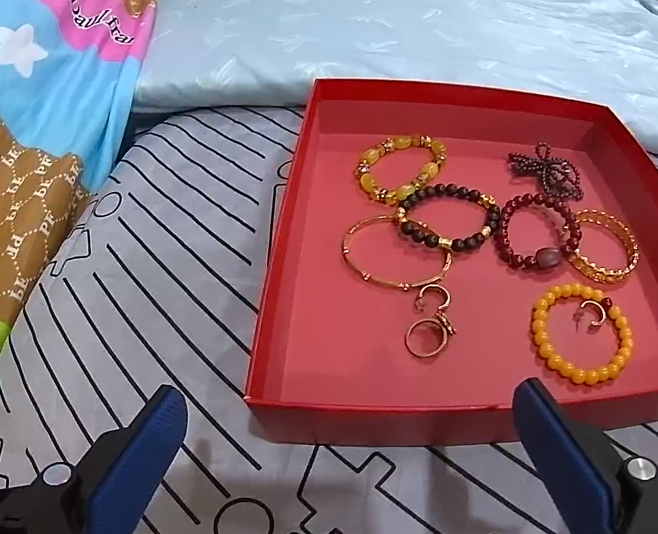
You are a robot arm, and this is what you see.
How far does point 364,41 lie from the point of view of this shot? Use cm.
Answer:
Around 35.6 centimetres.
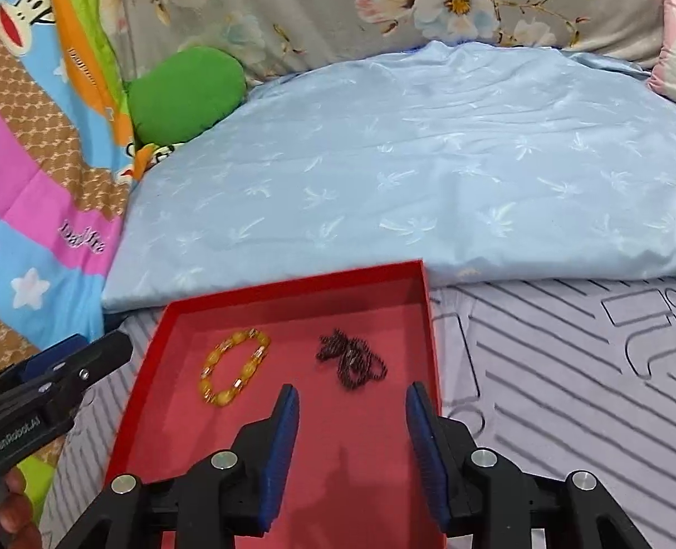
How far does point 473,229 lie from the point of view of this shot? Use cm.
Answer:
Around 27.5 centimetres.
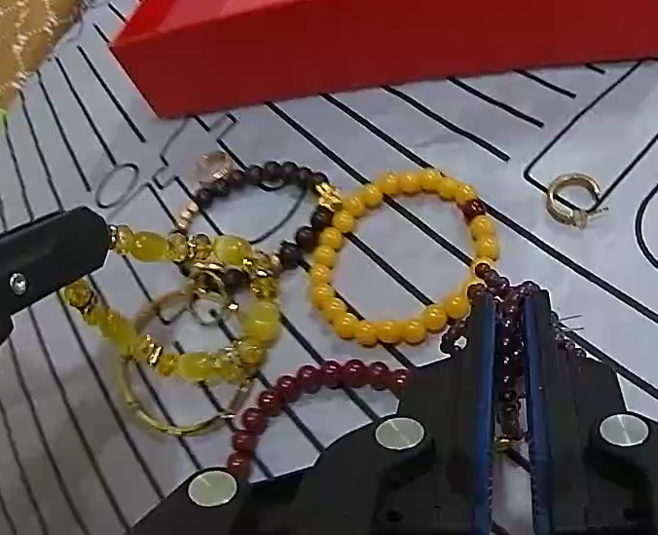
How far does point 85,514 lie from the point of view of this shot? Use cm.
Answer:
Around 19.5 centimetres.
